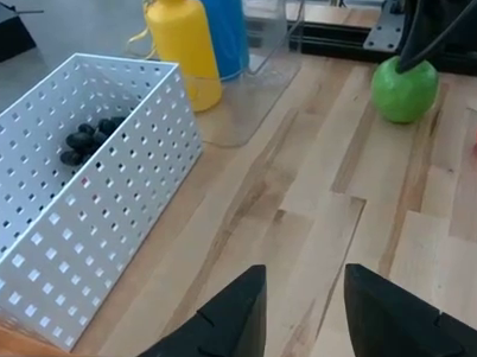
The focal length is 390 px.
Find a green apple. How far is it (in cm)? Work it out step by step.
Position in the image: (405, 93)
Endpoints: (371, 85), (435, 96)
Size in the image = √((435 - 371)² + (96 - 85)²) = 65 px
Real size ≈ 7.8 cm
Depth = focal length × real size / size in the image = 390 × 7.8 / 65 = 46.8 cm
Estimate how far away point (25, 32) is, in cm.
268.9
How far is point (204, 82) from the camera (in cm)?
51.5
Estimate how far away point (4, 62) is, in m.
2.63
